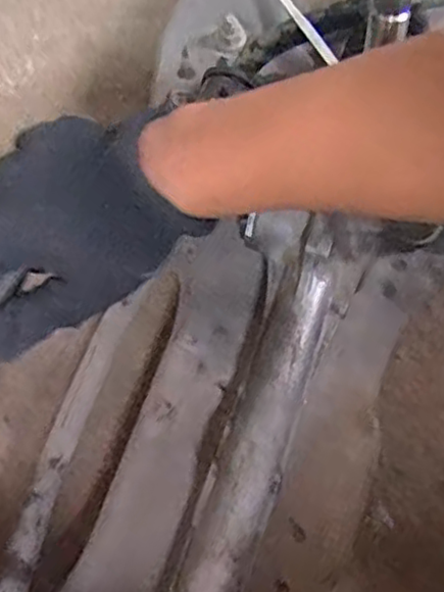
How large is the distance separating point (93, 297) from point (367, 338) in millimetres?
203

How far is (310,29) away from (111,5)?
287 millimetres

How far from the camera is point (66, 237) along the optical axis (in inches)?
12.94

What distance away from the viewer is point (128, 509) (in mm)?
436

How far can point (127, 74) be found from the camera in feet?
1.921

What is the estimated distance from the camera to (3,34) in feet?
1.954

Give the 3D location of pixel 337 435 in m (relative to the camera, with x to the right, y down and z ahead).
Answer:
(0.073, 0.085, 0.438)

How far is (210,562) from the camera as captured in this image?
377 millimetres

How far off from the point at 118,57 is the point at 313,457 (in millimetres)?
369

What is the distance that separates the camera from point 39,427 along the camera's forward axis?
20.36 inches

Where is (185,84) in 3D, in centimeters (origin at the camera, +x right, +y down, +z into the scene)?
(-2.6, -15.2, 48.9)

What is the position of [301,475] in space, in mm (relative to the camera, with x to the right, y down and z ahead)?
(49, 107, 431)

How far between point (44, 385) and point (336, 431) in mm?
216

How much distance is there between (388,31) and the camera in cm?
31.4

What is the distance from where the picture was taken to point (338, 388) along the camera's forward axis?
442mm

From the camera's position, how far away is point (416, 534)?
49.0 cm
